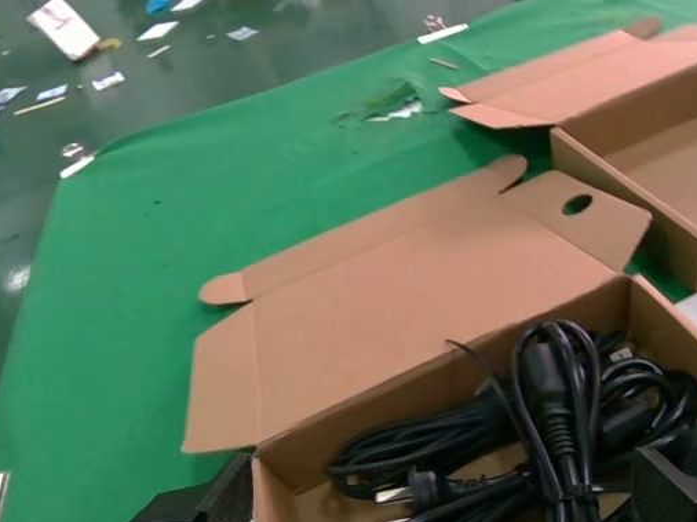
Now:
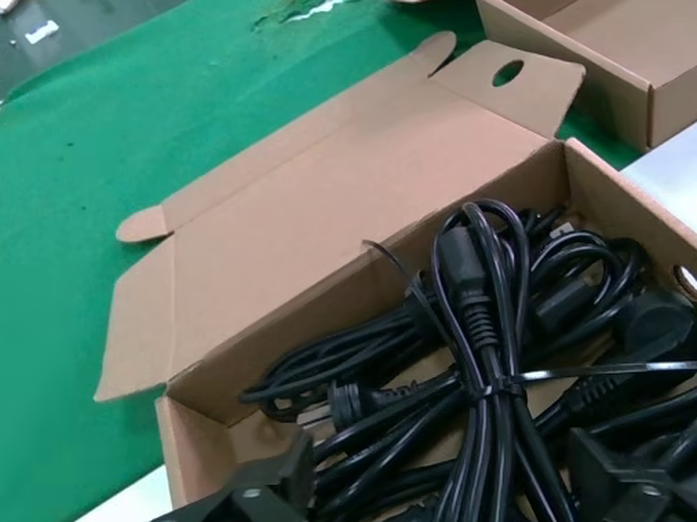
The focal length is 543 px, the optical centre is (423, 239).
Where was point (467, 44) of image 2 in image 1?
[537, 170]
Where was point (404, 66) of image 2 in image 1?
[477, 180]
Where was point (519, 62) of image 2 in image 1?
[588, 197]
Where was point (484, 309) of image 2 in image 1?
[564, 420]
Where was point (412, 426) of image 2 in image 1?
[483, 518]
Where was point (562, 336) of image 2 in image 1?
[623, 453]
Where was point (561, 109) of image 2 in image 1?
[629, 248]
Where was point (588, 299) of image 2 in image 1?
[647, 423]
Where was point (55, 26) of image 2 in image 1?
[121, 78]
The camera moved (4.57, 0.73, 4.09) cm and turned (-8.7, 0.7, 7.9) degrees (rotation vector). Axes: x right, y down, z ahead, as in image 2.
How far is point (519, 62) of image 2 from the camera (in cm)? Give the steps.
Match in image 1: (588, 197)
Lens distortion: small
With the camera's turn undone = (588, 197) rotated by (8.7, -0.7, -7.9) degrees = (572, 90)
Shift in x = 572 - 519 = 53 px
Pixels from centre = 572 - 423 = 149 px
Depth = (focal length * move right - pixels from centre * move ahead) / shift = (543 * 4.57 - 149 * 4.09) / 53 = (2481.51 - 609.41) / 53 = 1872.1 / 53 = 35.3 cm
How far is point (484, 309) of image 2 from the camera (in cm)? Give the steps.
Match in image 1: (564, 420)
Lens distortion: small
With the camera's turn undone = (564, 420) rotated by (8.7, -0.7, -7.9) degrees = (569, 312)
Shift in x = 569 - 484 = 85 px
Pixels from centre = 569 - 423 = 146 px
Depth = (focal length * move right - pixels from centre * move ahead) / shift = (543 * 4.57 - 146 * 4.09) / 85 = (2481.51 - 597.14) / 85 = 1884.37 / 85 = 22.2 cm
